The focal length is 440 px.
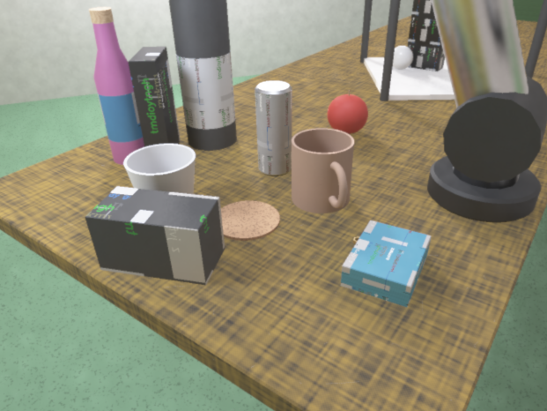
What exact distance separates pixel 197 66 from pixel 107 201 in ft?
0.98

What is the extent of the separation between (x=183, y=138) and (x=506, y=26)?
540 mm

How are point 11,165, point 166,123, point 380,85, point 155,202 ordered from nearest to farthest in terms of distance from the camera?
point 155,202 → point 166,123 → point 380,85 → point 11,165

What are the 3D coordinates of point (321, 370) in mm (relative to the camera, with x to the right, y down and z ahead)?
(42, 143, 382)

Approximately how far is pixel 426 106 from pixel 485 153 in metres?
0.43

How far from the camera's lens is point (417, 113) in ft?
2.94

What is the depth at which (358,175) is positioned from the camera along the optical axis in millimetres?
680

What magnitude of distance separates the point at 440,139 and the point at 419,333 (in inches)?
18.40

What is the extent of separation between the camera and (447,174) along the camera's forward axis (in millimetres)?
603

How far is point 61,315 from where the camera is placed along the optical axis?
4.250 ft

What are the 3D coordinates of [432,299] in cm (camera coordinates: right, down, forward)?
(16.3, 9.6, 45.2)

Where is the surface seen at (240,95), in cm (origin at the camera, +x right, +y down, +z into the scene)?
(-7.6, -25.1, 101.2)

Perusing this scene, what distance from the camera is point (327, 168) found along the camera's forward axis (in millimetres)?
556

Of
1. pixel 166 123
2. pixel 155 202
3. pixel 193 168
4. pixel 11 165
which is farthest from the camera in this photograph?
pixel 11 165

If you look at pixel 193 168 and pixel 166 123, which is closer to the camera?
pixel 193 168

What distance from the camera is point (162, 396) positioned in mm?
1062

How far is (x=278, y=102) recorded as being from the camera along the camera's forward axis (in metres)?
0.62

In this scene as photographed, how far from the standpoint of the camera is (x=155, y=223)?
0.45 meters

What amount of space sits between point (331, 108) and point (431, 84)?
0.36m

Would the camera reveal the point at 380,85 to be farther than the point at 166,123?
Yes

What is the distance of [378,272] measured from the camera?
445 mm

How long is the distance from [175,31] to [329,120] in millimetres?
299
